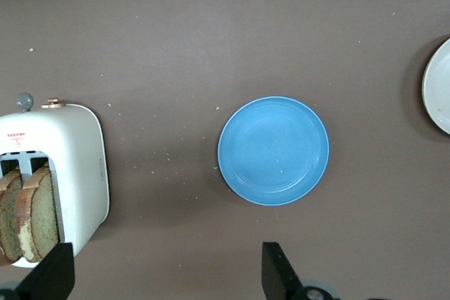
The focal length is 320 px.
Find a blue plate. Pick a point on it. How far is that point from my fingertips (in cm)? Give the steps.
Where the fingertips would meet: at (169, 248), depth ≈ 16.4 cm
Blue plate: at (273, 147), depth ≈ 58.3 cm
Ahead = object depth − fingertip depth = 58.3 − 16.4 = 41.9 cm
Right of the fingertips ≈ 16.4 cm
Down from the fingertips ≈ -2.7 cm
Distance = √(ahead² + right² + down²) = √(41.9² + 16.4² + (-2.7)²) = 45.1 cm
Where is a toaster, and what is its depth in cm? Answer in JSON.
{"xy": [59, 135], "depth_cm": 42.7}
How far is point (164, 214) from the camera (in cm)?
60.7
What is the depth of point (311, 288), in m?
0.110
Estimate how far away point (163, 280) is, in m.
0.625
